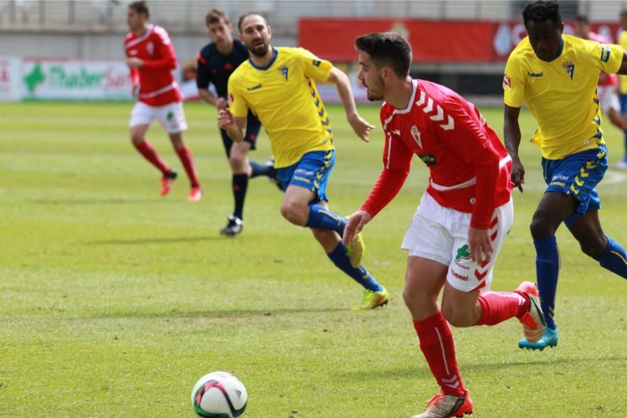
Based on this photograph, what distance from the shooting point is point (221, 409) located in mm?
9570

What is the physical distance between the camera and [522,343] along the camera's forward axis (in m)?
12.5

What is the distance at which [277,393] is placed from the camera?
1070 cm

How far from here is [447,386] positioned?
32.6 ft

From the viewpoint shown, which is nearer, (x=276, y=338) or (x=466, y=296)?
(x=466, y=296)

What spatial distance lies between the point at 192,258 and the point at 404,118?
9.57m

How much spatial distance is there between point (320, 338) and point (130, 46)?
16130 millimetres

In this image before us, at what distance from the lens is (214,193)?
29844 millimetres

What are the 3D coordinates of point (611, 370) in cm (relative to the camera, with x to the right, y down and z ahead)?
(164, 89, 1164)

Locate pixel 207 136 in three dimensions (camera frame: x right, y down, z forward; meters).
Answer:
(-2.59, -1.78, 51.66)

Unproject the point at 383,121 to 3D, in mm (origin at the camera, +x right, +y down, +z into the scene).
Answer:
(342, -427, 10328)

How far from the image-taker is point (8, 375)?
36.7ft

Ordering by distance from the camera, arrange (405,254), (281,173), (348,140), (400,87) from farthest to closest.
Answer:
1. (348,140)
2. (405,254)
3. (281,173)
4. (400,87)

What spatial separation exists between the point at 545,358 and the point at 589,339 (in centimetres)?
93

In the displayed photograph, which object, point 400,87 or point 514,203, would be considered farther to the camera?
point 514,203

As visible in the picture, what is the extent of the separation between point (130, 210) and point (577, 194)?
1387 centimetres

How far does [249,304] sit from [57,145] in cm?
3014

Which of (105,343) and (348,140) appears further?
(348,140)

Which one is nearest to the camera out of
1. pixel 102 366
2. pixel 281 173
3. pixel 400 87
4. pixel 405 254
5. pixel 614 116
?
pixel 400 87

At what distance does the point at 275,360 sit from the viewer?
12.1 meters

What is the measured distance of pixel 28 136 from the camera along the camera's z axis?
49.0 meters

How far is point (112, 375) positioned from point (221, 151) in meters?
32.3

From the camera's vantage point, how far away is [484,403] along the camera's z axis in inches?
410
